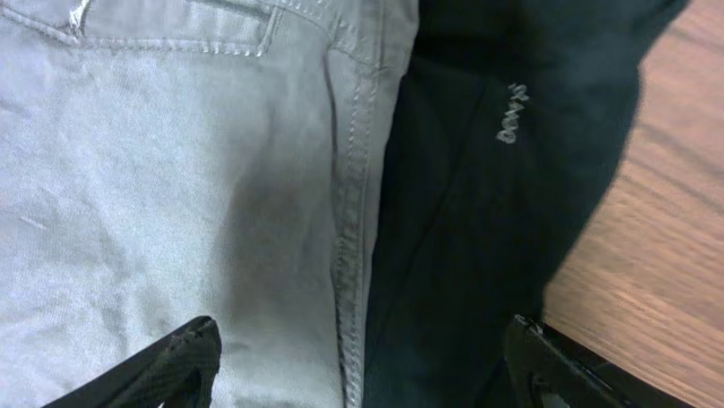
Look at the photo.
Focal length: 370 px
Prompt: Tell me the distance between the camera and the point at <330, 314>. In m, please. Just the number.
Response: 0.146

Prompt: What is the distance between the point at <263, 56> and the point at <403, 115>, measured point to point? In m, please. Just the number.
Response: 0.062

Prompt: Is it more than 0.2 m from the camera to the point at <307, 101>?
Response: nope

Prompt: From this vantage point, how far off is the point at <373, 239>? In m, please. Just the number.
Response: 0.151

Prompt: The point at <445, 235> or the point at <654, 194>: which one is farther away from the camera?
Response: point at <654, 194>

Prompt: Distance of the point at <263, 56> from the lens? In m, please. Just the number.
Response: 0.143

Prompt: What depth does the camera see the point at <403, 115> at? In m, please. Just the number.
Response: 0.160

